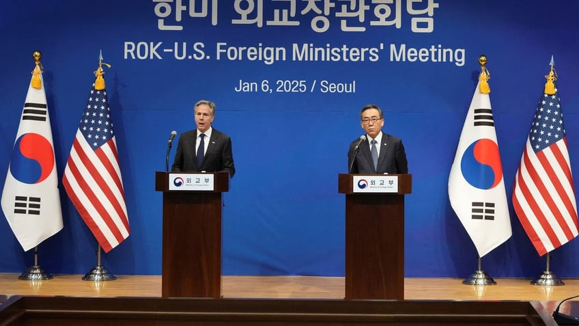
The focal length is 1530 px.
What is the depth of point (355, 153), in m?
10.262
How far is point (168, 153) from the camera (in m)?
9.742
